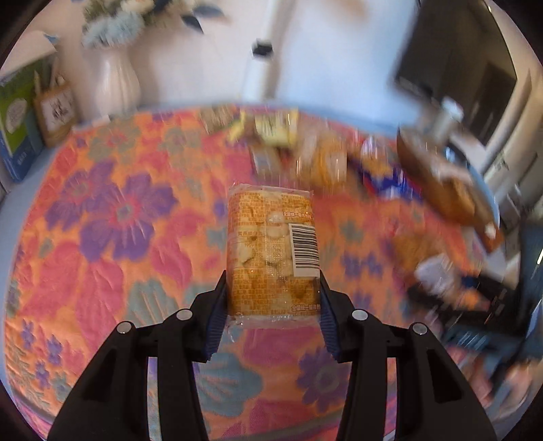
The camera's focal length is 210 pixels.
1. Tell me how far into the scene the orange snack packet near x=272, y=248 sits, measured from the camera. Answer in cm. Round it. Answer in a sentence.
The estimated depth of the orange snack packet near x=272, y=248 from the camera is 11 centimeters.
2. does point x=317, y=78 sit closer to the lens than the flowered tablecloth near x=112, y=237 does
No
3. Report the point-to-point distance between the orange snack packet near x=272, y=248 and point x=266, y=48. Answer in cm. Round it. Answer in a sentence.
In the real scene, the orange snack packet near x=272, y=248 and point x=266, y=48 are separated by 35 centimeters, point to point.
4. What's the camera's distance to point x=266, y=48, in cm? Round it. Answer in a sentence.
Along the camera's viewing axis, point x=266, y=48 is 26 centimeters out.
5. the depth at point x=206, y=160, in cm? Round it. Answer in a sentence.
Point x=206, y=160 is at a depth of 24 centimeters.
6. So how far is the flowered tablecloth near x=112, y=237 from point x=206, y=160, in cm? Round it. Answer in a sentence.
The direct distance between the flowered tablecloth near x=112, y=237 and point x=206, y=160 works out to 14 centimeters.
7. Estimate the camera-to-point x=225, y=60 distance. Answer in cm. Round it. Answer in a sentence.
From the lens, point x=225, y=60 is about 31 centimeters away.
